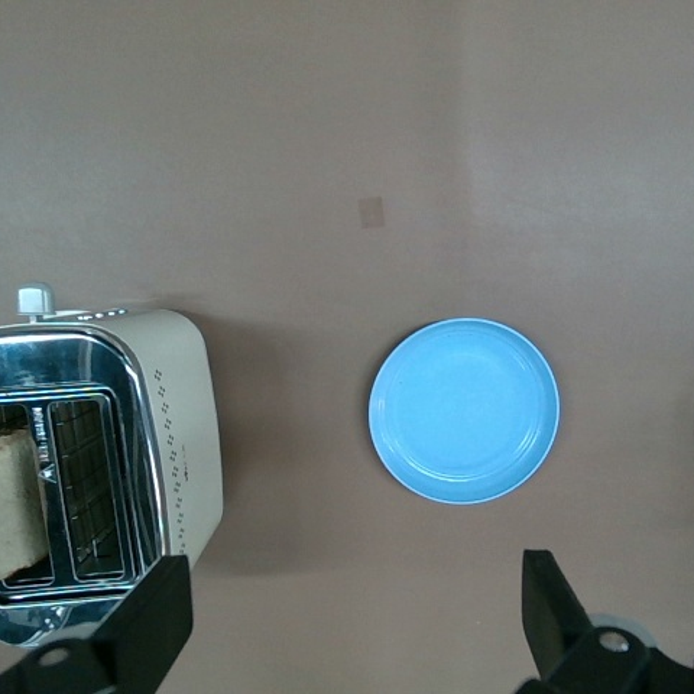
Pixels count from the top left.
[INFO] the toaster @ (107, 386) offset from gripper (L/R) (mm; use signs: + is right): -196
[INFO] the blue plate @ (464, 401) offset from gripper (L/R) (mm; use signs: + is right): 82
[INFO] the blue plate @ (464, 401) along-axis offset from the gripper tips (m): 0.429
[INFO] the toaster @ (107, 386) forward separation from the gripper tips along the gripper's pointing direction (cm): 23.6
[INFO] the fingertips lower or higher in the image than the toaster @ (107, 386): lower
